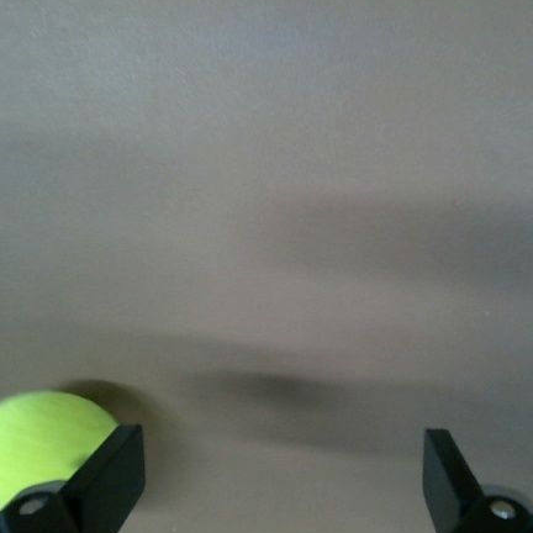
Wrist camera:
> In which lateral direction, left or right, does the tennis ball sit relative to the gripper?
Left
> How far must the jaws travel forward to reach the level of the tennis ball?
0.010 meters
